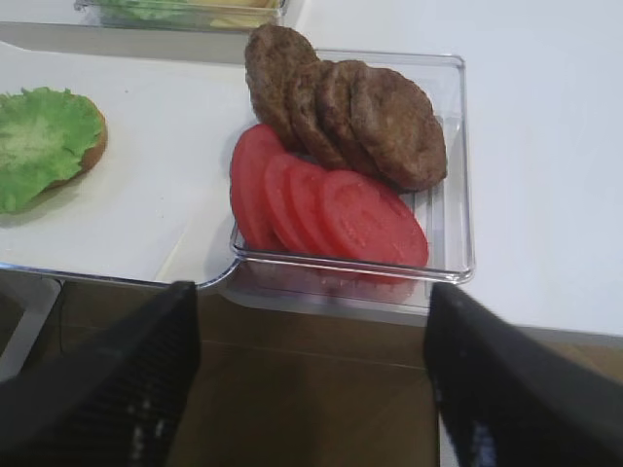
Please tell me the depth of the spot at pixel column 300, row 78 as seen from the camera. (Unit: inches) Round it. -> 12 inches
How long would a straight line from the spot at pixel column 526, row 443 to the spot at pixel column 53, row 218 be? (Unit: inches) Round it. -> 13 inches
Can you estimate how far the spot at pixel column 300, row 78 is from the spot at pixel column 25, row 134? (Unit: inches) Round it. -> 8 inches
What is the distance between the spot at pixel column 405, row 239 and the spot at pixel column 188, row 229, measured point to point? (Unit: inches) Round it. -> 6 inches
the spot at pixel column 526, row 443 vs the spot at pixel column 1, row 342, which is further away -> The spot at pixel column 1, row 342
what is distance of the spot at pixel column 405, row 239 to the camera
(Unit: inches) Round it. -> 12 inches
